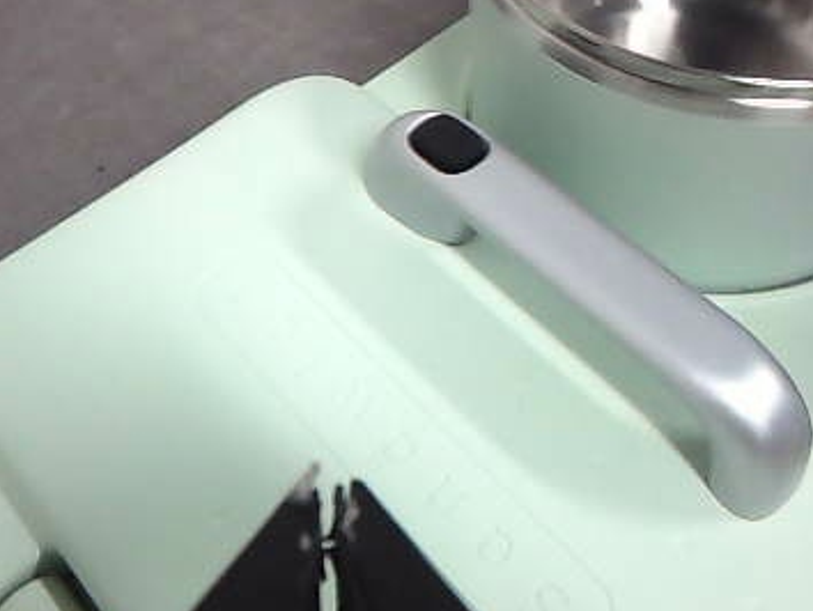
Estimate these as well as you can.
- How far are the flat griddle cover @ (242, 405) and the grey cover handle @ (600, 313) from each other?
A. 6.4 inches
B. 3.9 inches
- B
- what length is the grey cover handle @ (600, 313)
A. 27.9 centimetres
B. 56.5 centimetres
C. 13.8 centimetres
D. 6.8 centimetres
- C
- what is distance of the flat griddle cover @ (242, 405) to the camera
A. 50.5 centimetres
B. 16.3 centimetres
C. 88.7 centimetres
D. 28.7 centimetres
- D
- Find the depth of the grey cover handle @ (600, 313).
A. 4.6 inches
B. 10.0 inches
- B
